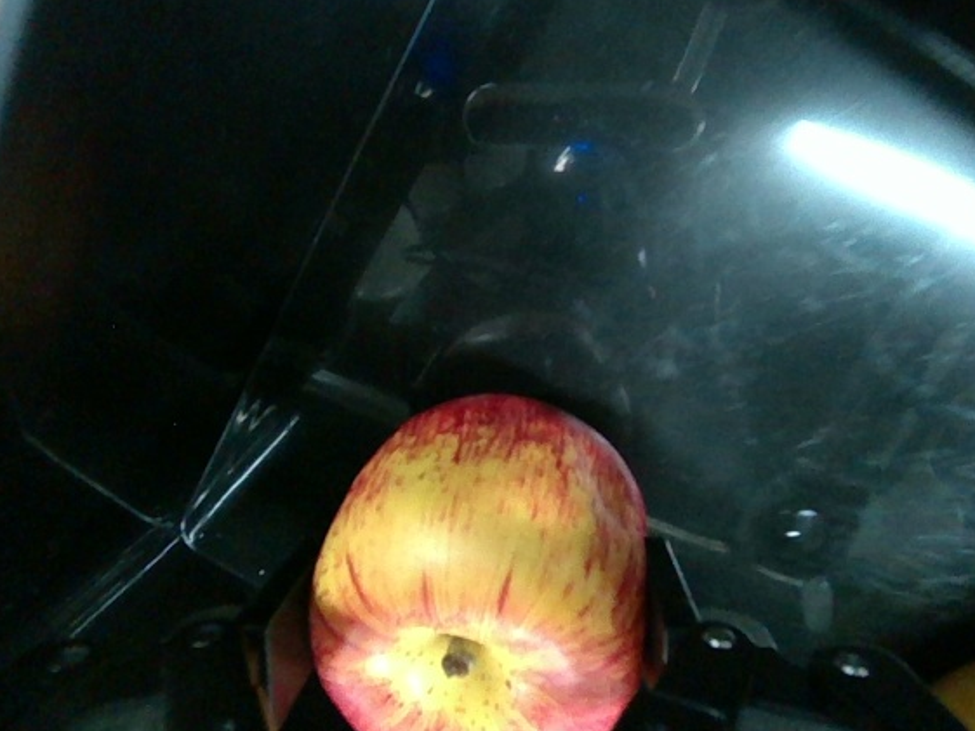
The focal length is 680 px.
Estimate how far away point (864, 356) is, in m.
0.164
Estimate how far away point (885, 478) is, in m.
0.173
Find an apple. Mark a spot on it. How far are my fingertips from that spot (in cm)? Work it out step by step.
Where the fingertips would meet: at (482, 590), depth ≈ 16.4 cm
Apple: at (478, 573), depth ≈ 11.9 cm
Ahead = object depth − fingertip depth = 11.9 − 16.4 = -4.5 cm
Right of the fingertips ≈ 0.2 cm
Down from the fingertips ≈ -2.0 cm
Straight-line distance = √(ahead² + right² + down²) = √((-4.5)² + 0.2² + (-2.0)²) = 4.9 cm
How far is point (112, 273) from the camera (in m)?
0.103
